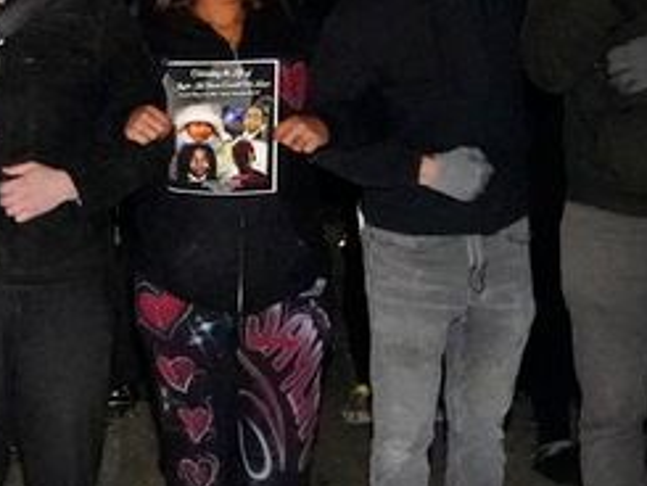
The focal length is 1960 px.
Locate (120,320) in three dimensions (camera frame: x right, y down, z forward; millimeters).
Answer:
(-525, 203, 5061)

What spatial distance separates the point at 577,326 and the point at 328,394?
3.14m

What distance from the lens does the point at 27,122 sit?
466 centimetres

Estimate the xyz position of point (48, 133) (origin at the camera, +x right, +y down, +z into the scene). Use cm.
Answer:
(-66, -26, 467)

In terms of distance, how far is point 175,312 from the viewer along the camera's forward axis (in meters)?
5.03

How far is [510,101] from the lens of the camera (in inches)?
203

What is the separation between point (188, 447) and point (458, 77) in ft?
3.88

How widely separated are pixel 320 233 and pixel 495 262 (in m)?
0.45

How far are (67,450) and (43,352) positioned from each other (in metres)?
0.26

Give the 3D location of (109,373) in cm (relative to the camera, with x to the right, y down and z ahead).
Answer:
(-53, 33, 487)

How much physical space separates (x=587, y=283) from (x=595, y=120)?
0.43 m

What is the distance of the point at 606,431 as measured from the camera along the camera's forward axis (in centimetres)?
529

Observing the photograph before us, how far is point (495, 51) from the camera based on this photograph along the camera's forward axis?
510 centimetres

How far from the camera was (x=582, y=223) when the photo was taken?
5.17 meters

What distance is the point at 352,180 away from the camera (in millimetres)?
4993

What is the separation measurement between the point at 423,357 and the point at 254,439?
1.60 ft

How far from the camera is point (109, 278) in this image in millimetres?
4888

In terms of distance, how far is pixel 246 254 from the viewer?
4935 mm
